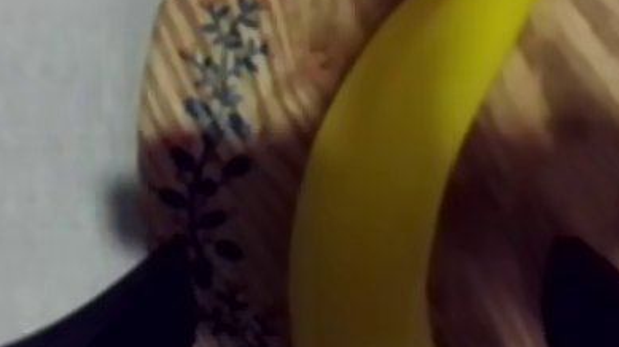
<question>depth of the banana at (390, 207)</question>
<answer>approx. 12.8 centimetres</answer>
